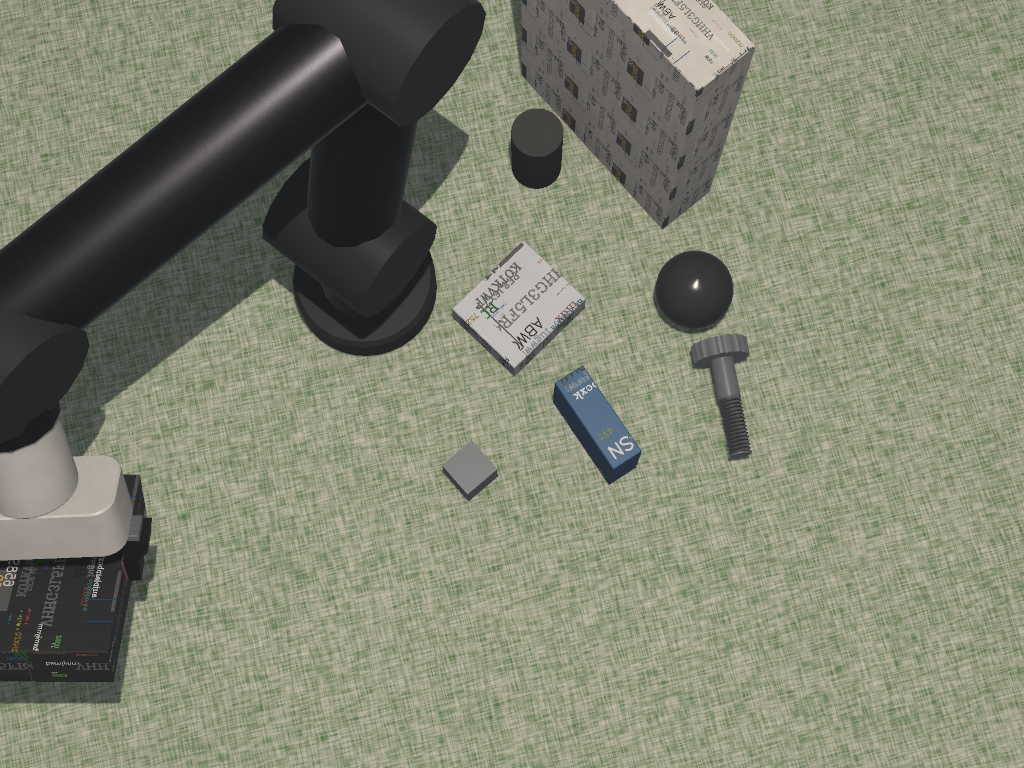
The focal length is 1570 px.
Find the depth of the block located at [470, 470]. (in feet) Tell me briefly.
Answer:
I'd estimate 4.3 feet.
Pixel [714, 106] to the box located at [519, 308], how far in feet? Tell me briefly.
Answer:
Around 0.9 feet.
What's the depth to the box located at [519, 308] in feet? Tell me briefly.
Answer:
Around 4.4 feet.
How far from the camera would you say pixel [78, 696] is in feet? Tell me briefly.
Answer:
Close to 4.2 feet.
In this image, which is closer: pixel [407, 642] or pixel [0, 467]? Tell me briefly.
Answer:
It looks like pixel [0, 467] is nearer.
